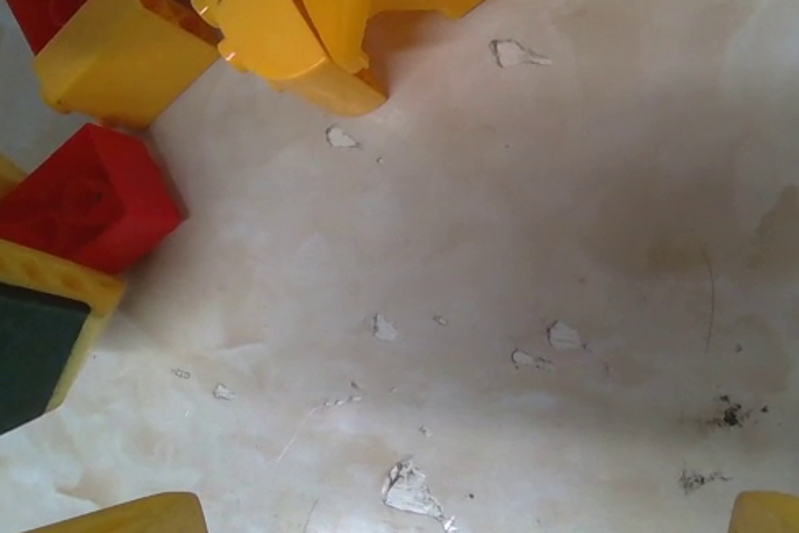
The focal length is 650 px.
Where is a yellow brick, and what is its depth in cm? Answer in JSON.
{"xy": [120, 45], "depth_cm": 17.0}
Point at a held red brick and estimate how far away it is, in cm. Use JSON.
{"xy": [87, 200], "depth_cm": 17.9}
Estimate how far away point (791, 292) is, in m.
0.140
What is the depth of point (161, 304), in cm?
19.7
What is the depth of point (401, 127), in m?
0.173
